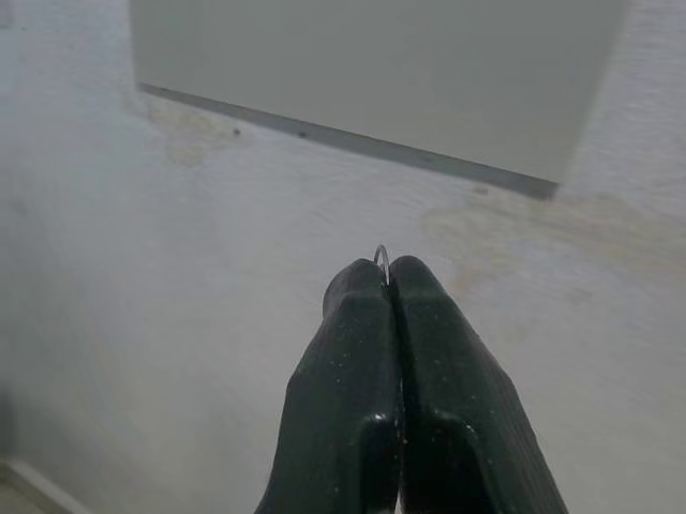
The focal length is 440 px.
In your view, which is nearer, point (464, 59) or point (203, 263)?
point (464, 59)

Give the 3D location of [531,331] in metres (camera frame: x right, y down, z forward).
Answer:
(0.117, 0.048, 0.264)

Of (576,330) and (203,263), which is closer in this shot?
(576,330)

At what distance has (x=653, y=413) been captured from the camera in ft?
0.819

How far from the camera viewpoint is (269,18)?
0.256 meters

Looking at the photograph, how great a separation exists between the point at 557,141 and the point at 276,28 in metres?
0.171

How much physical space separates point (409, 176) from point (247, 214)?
0.436 feet

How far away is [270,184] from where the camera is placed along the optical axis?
308 mm

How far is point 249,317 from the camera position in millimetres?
372

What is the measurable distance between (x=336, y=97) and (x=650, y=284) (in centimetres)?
20.0

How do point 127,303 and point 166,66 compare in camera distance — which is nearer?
point 166,66

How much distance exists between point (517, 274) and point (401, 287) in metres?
0.196

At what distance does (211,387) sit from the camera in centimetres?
43.5

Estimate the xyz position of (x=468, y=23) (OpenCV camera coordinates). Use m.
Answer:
(0.064, -0.113, 0.212)

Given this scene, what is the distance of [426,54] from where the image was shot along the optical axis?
0.226m

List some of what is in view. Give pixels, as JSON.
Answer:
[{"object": "thin metal ring", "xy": [382, 254]}]

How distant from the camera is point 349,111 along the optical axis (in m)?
0.258

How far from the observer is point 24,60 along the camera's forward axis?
1.229 ft
